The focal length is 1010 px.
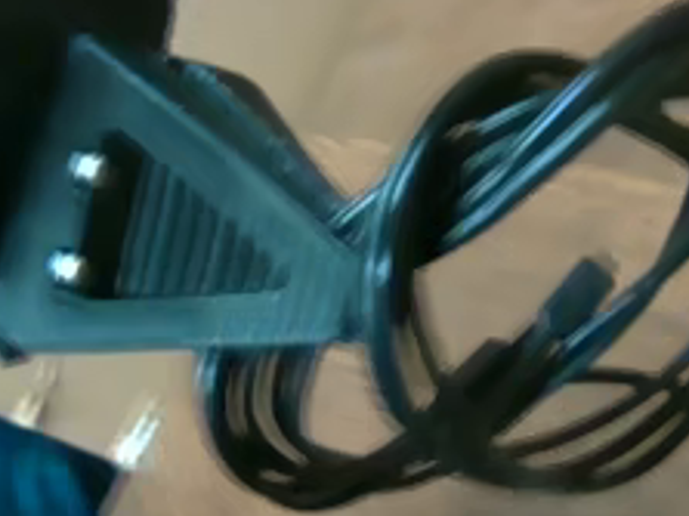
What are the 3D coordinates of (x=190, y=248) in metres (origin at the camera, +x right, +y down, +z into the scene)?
(-0.030, -0.001, 0.201)

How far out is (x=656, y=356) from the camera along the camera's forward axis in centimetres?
47.4

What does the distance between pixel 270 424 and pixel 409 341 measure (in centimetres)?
4.9

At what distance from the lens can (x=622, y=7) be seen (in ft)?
2.12

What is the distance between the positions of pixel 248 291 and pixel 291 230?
0.02 m

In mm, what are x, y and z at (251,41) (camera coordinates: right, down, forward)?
(-89, -208, 1017)

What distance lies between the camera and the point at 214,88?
22.3 centimetres

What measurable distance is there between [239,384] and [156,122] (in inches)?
2.15

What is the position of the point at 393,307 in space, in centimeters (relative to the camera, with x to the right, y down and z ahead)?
(0.9, 0.9, 17.5)

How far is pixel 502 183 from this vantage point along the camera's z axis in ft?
0.55

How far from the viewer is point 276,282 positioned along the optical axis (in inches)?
7.44

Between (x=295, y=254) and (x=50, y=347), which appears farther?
(x=50, y=347)

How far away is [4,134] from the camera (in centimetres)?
20.8

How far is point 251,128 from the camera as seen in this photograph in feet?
0.71

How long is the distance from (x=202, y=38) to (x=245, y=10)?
0.05 metres

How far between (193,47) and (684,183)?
59.5 centimetres

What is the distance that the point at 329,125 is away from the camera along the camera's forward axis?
0.97 meters

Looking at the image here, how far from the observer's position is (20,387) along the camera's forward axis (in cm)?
95.9
